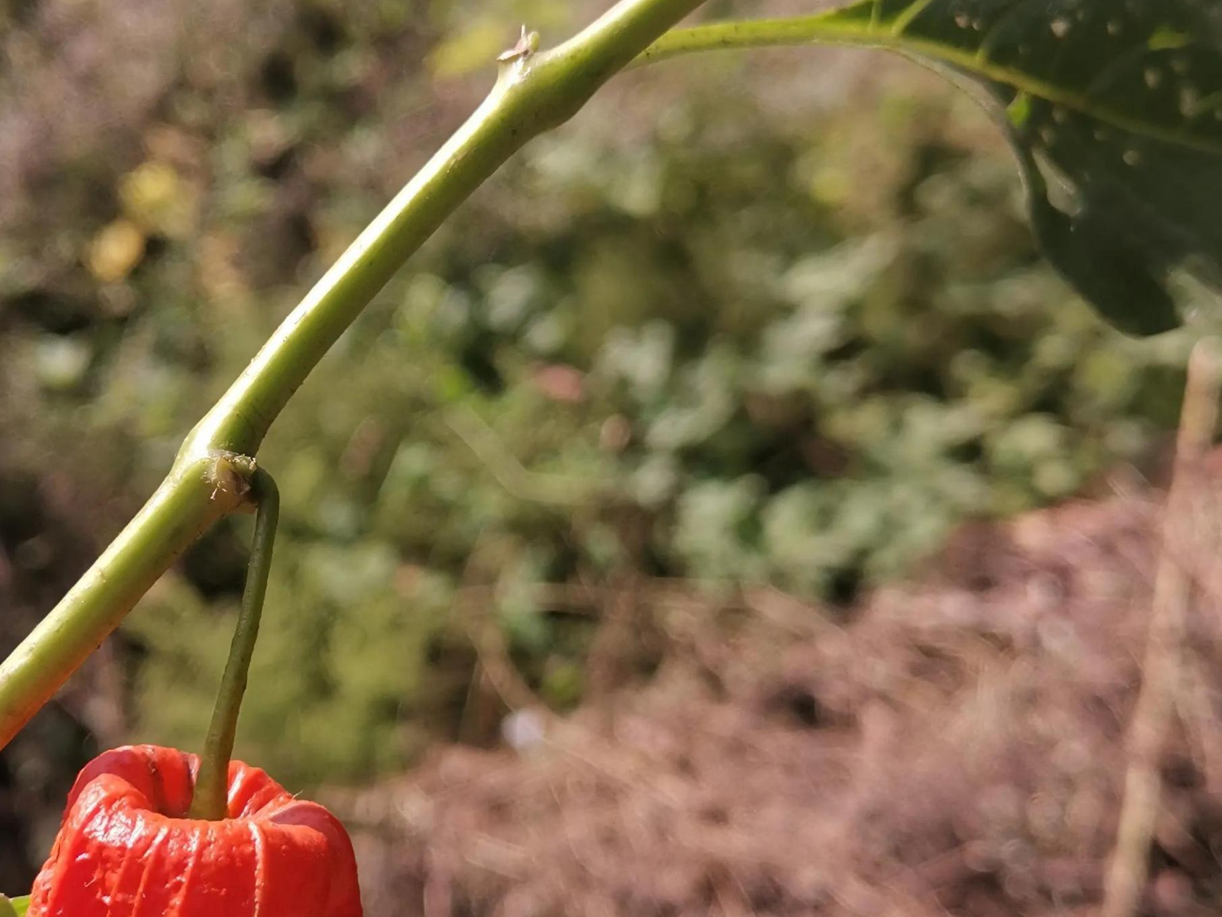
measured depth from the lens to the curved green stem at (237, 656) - 15.6cm.
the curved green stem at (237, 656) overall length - 2.8cm.
